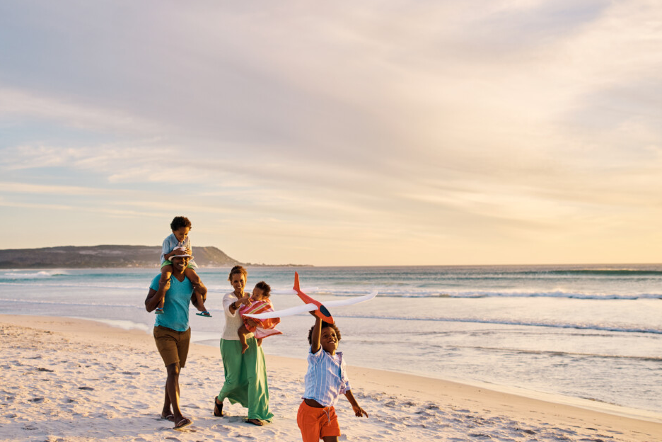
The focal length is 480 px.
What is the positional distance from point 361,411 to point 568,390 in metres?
6.21

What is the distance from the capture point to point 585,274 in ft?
190

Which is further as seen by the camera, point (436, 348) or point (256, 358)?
point (436, 348)

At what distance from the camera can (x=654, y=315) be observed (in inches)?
792

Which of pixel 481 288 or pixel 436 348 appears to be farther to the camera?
pixel 481 288

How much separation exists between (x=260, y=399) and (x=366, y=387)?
3119mm

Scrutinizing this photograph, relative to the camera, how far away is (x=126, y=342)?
12.3 m

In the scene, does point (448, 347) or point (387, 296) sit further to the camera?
point (387, 296)

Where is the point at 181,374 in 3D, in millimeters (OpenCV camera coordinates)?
(-2531, 2597, 7910)

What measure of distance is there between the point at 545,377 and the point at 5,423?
8788 mm

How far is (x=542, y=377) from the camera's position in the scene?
936cm

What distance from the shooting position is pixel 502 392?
8.08m

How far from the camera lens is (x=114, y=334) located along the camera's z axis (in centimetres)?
1405

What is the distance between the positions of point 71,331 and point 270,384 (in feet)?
32.5

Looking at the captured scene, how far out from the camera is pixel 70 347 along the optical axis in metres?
10.3

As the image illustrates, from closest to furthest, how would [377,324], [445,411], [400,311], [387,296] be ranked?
[445,411] < [377,324] < [400,311] < [387,296]

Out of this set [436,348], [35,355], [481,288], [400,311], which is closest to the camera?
[35,355]

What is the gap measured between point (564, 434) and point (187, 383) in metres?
5.21

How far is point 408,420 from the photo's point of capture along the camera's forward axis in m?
6.03

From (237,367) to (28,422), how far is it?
2171 millimetres

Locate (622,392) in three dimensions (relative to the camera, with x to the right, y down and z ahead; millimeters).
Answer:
(4898, 2897, 8214)

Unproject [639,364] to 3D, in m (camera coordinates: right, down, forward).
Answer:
(6.58, 3.08, 10.47)

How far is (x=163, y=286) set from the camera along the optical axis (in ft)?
15.7
